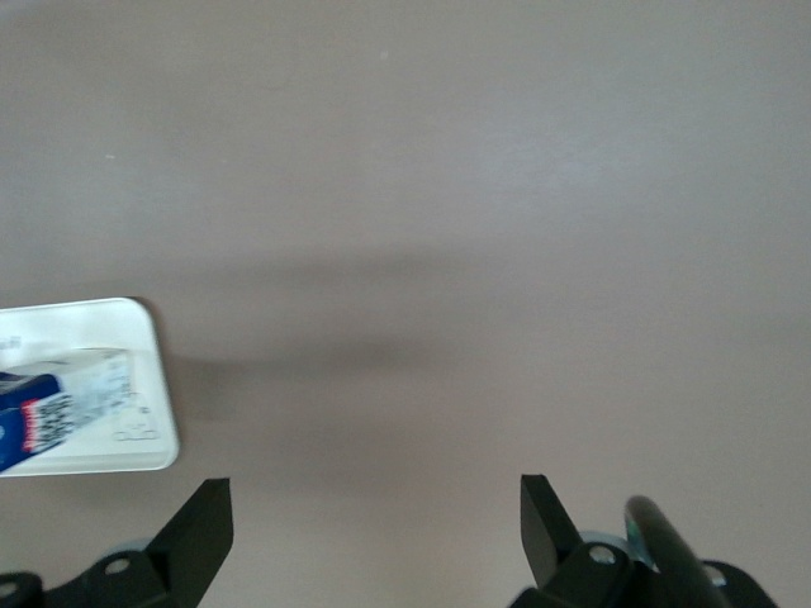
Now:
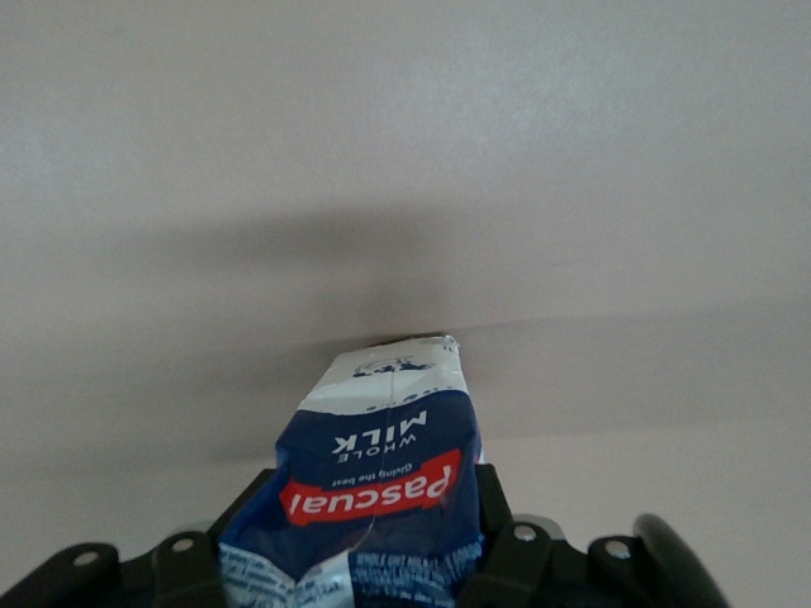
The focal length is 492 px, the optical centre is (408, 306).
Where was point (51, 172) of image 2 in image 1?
[318, 244]
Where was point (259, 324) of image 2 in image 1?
[422, 334]
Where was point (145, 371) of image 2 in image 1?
[350, 358]
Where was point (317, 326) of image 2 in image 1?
[455, 337]
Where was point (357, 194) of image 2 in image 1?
[486, 264]
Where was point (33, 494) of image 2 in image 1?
[270, 430]
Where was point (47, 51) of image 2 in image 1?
[329, 184]
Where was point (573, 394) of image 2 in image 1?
[605, 387]
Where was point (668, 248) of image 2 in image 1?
[663, 304]
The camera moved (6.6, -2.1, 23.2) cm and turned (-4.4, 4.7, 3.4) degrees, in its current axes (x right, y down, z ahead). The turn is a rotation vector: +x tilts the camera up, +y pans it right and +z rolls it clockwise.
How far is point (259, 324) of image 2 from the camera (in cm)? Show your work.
In image 1: (422, 334)
Lens distortion: small
Without the rotation = (422, 334) rotated by (4.4, -4.7, -3.4) degrees = (382, 297)
Disparity in x = 382 - 259 = 123 px
Pixels from centre = 382 - 408 = -26 px
Depth = (focal length * move right - pixels from centre * move ahead) / disparity = (492 * 6.6 - (-26) * 23.2) / 123 = (3247.2 - (-603.2)) / 123 = 3850.4 / 123 = 31.3 cm
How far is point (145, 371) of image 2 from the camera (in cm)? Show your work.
In image 1: (350, 358)
Lens distortion: small
Without the rotation = (350, 358) rotated by (4.4, -4.7, -3.4) degrees = (311, 325)
Disparity in x = 311 - 145 = 166 px
Pixels from centre = 311 - 408 = -97 px
Depth = (focal length * move right - pixels from centre * move ahead) / disparity = (492 * 6.6 - (-97) * 23.2) / 166 = (3247.2 - (-2250.4)) / 166 = 5497.6 / 166 = 33.1 cm
